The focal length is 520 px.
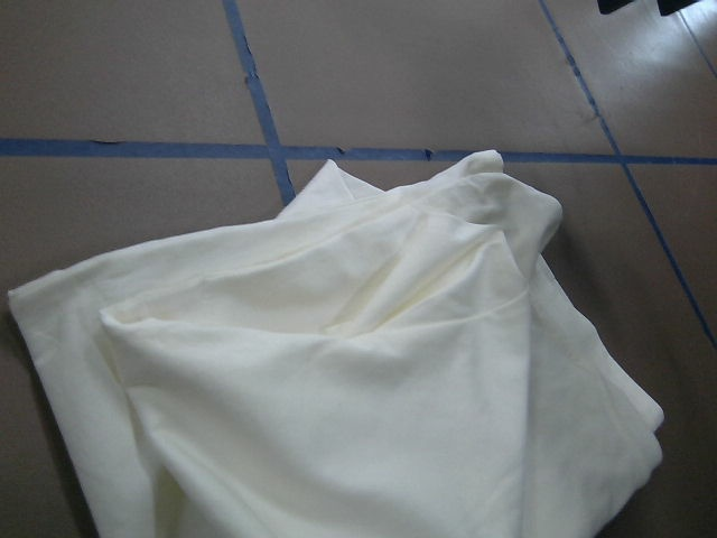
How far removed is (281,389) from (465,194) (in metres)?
0.200

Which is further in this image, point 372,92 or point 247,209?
point 372,92

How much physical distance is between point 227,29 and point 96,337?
227 millimetres

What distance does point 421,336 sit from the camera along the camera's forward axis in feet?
0.938

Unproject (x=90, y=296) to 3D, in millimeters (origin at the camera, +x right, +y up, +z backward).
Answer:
(-118, -11, -228)

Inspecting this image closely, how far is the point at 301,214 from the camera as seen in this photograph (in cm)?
29.0

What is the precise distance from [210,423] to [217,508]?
0.115ft

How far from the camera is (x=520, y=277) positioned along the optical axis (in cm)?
33.2

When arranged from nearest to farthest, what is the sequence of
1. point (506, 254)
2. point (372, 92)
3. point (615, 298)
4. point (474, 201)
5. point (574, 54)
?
1. point (506, 254)
2. point (474, 201)
3. point (372, 92)
4. point (615, 298)
5. point (574, 54)

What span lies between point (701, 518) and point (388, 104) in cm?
38.8

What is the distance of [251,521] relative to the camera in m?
0.221

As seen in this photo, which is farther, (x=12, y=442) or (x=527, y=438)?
(x=527, y=438)

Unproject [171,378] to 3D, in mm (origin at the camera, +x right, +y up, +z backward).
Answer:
(-80, -45, -223)

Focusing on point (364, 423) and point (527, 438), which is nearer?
point (364, 423)

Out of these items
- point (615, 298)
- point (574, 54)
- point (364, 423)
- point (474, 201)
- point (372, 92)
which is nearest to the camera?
point (364, 423)

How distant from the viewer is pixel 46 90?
26.7 cm

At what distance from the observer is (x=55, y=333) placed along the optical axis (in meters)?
0.220

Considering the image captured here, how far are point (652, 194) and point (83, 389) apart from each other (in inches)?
21.86

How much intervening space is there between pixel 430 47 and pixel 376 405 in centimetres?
33.3

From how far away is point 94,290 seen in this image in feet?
0.755

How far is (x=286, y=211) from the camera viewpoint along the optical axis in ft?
0.982

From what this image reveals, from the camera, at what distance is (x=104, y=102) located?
28.1cm

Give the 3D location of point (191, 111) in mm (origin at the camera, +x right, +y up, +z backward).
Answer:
(-98, 94, -305)
